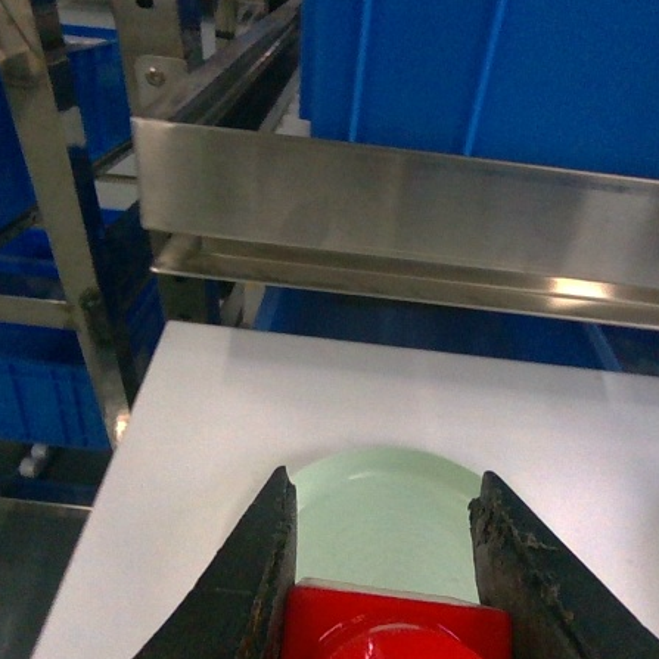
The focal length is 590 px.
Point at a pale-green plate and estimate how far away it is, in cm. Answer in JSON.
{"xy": [385, 534], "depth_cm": 37.4}
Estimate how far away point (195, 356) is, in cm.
46.7
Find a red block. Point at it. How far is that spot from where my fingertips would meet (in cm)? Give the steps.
Where the fingertips would meet: pixel (382, 487), depth ≈ 10.1 cm
Red block: pixel (395, 644), depth ≈ 6.9 cm
Forward = object depth - fingertip depth = 6.9 - 10.1 = -3.2 cm
Right of the fingertips ≈ -0.1 cm
Down from the fingertips ≈ 1.1 cm
Total distance = √(forward² + right² + down²) = √((-3.2)² + (-0.1)² + 1.1²) = 3.4 cm
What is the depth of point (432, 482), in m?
0.399
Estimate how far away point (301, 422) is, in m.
0.431
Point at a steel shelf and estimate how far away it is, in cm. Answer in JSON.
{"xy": [466, 211], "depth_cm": 35.5}
